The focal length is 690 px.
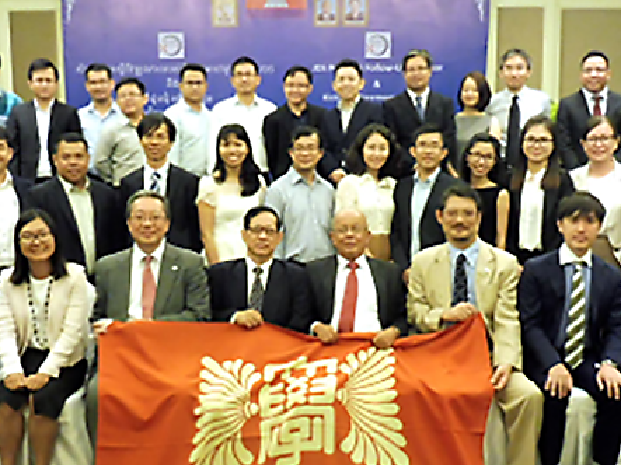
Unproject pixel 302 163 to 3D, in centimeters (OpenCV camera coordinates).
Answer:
(-5, -38, 383)

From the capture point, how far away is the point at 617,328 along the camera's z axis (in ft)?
9.83

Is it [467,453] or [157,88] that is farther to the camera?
[157,88]

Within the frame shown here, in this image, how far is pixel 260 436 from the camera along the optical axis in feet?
8.76

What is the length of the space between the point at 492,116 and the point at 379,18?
2.45m

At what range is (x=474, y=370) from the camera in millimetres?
2889

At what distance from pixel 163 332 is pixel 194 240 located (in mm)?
1186

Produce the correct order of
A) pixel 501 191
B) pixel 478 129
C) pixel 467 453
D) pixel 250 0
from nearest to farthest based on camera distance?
pixel 467 453 < pixel 501 191 < pixel 478 129 < pixel 250 0

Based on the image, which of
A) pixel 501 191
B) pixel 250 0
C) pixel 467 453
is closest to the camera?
pixel 467 453

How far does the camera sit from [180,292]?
3132 mm

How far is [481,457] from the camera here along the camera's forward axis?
2.69 metres

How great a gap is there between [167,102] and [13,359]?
4.34 m

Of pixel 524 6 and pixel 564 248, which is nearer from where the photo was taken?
pixel 564 248

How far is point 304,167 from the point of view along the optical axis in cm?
384

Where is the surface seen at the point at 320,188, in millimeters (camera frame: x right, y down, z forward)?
(55, -245, 3881)

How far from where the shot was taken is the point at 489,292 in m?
3.12

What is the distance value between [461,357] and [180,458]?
123 centimetres

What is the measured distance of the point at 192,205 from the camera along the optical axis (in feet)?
13.0

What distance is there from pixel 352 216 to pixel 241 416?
104cm

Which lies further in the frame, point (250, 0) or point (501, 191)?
point (250, 0)

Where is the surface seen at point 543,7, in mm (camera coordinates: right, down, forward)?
(2350, -2267, 7066)

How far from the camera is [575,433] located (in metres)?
2.93

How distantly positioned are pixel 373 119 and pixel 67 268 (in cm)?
223
